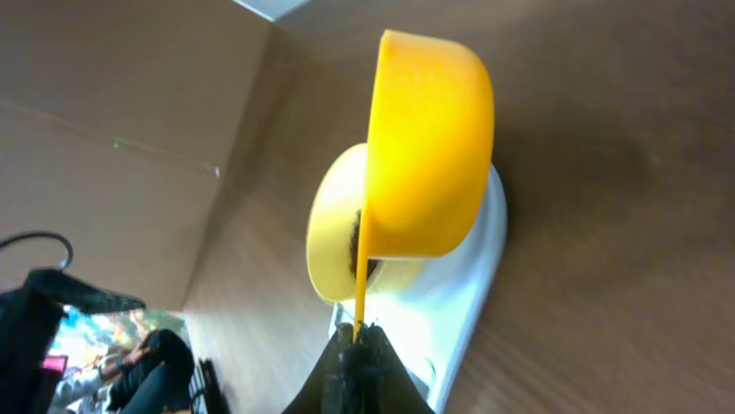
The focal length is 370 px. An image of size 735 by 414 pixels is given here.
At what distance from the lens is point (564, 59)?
0.850 feet

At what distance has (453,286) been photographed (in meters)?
0.255

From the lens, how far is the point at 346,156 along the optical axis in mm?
300

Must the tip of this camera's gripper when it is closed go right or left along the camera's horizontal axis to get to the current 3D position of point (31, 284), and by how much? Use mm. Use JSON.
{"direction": "left", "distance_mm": 269}

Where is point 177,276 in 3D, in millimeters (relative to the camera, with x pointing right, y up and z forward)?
(-505, -189, 1002)

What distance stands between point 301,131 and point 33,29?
2.071ft

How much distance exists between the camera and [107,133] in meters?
0.850

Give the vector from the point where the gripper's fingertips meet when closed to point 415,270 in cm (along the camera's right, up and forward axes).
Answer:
(3.5, -0.9, 16.2)

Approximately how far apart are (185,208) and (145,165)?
143 millimetres

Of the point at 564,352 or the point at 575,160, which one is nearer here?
the point at 564,352

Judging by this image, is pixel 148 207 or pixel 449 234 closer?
pixel 449 234

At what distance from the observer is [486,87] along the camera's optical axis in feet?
0.325

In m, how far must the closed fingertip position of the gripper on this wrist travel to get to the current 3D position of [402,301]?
0.194

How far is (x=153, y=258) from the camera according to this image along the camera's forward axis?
961 mm

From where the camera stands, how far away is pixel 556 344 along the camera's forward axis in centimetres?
21.7

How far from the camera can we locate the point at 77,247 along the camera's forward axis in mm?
874

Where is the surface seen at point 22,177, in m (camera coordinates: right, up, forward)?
(-0.735, 0.062, 0.794)

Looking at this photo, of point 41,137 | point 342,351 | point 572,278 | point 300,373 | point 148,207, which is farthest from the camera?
point 148,207

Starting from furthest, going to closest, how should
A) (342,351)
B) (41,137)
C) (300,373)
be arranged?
(41,137)
(300,373)
(342,351)

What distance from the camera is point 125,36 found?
0.826 m

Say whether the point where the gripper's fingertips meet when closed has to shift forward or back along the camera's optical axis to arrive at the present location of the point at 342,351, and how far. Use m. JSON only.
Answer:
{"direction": "back", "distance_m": 0.018}

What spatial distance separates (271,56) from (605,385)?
2.926 feet

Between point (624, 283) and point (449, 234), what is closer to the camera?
point (449, 234)

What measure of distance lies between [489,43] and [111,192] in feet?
2.990

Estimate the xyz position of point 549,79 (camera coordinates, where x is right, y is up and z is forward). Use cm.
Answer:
(13.3, 9.0, 26.5)

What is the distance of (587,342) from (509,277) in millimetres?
60

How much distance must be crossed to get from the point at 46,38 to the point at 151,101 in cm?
21.4
